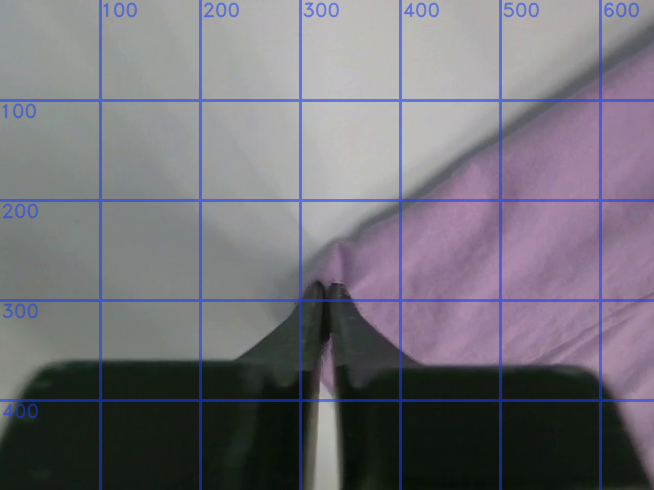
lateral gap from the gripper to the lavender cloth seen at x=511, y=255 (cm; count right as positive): 7.3
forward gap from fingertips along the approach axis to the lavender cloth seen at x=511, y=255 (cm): 1.2
